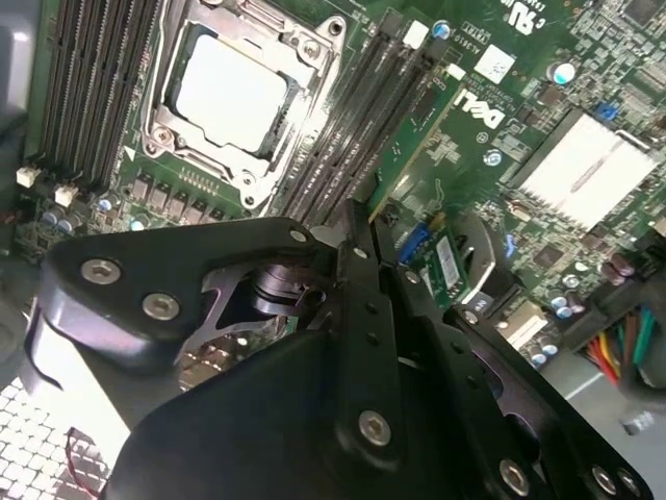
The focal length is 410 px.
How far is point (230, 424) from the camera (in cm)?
6.3
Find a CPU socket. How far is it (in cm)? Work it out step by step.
Pixel: (244, 77)
Edge pixels: (149, 85), (320, 118)
Span in pixels = √((320 - 149)² + (118 - 85)²) = 174 px
Physical span ≈ 8.1 cm
Distance = focal length · physical span / span in pixels = 410 · 8.1 / 174 = 19.1 cm
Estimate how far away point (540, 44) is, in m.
0.170
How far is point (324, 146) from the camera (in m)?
0.199
